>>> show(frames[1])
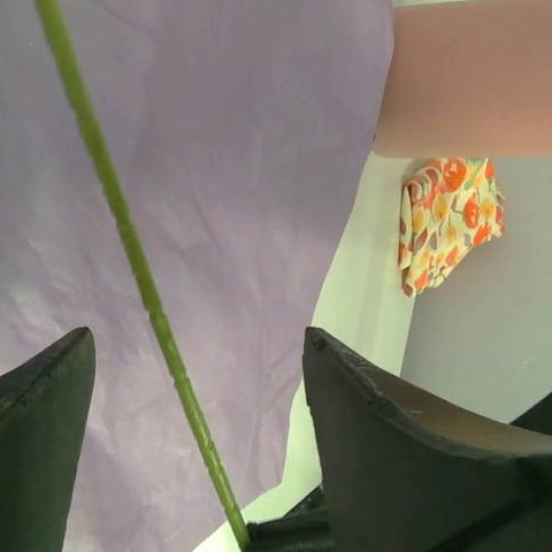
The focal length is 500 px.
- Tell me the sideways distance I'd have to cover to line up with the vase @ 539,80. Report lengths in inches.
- Right: 9.1 in.
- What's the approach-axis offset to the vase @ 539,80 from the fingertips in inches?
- 9.1 in.
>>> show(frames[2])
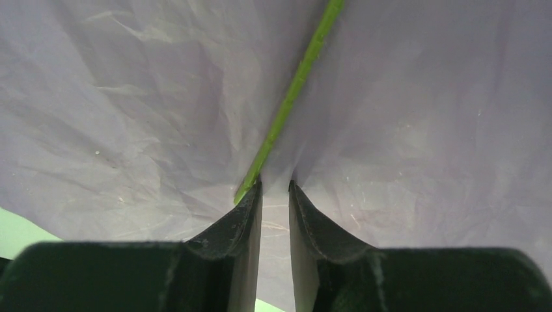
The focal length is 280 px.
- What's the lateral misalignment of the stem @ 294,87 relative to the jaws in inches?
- Right: 0.3 in.
